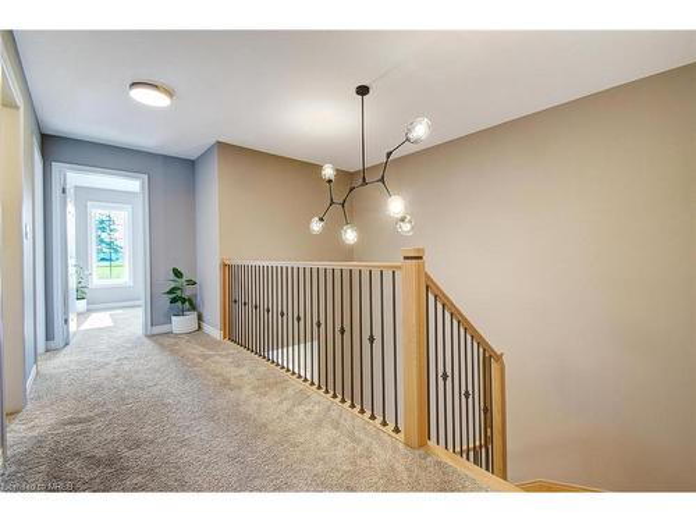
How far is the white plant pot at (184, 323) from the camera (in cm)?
393.2
